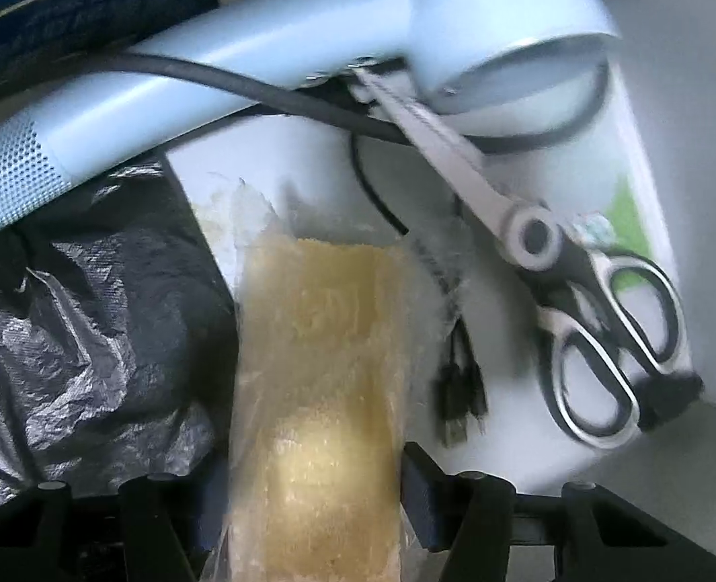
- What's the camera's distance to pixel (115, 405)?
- 17.4cm.
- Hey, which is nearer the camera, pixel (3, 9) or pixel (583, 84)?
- Pixel (3, 9).
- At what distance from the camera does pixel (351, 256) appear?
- 13.4cm.
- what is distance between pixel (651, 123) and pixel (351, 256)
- 22.6cm.
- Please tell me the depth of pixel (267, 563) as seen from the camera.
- 10.9cm.
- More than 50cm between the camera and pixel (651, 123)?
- No.
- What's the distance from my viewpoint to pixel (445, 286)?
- 21.8cm.
